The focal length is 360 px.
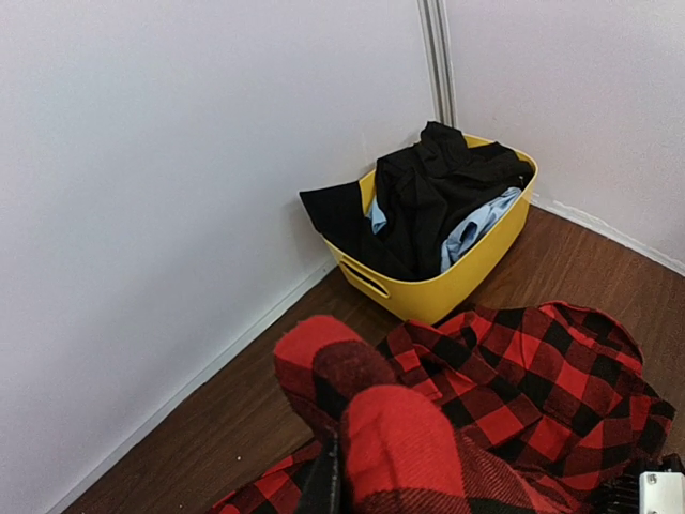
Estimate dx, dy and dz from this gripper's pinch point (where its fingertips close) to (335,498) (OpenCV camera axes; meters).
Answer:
(-0.005, -0.005, -0.028)

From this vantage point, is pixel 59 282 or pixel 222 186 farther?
pixel 222 186

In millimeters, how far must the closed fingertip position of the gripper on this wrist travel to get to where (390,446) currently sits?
28

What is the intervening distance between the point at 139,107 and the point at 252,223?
0.711ft

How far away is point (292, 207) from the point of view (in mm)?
512

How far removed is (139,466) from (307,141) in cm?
53.4

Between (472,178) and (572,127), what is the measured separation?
0.219 meters

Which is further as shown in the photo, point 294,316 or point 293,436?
point 294,316

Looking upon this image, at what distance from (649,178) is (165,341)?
0.755m

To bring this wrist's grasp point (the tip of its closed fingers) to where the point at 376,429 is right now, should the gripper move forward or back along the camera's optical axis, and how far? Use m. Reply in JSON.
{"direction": "back", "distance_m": 0.017}

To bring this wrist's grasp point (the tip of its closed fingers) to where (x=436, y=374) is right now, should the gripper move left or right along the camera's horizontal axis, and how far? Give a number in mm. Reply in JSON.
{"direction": "right", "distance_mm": 96}

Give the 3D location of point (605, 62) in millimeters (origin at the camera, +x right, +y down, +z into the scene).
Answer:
(355, -287, 361)

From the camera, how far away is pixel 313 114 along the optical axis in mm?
467

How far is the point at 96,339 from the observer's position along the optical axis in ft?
1.227

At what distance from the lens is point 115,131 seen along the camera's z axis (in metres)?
0.306

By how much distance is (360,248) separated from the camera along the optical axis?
19.43 inches

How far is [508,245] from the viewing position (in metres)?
0.494

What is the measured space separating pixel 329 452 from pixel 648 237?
62.7 cm

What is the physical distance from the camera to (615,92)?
37.7cm

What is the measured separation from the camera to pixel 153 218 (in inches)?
14.85

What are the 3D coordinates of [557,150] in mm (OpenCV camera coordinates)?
(349, -200, 523)

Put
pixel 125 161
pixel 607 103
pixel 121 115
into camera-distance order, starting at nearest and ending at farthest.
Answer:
pixel 121 115
pixel 125 161
pixel 607 103

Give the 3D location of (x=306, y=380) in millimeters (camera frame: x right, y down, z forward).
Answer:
(-15, 38, 117)

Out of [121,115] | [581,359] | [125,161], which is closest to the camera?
[121,115]

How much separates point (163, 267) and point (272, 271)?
171 mm

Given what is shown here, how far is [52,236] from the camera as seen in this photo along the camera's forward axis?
0.974ft
